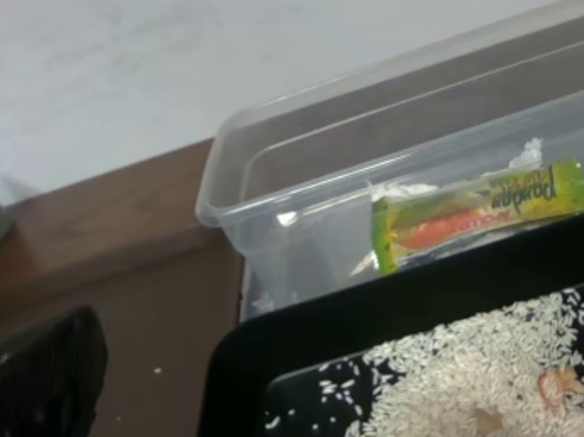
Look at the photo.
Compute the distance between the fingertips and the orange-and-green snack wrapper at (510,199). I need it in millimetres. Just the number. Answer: 260
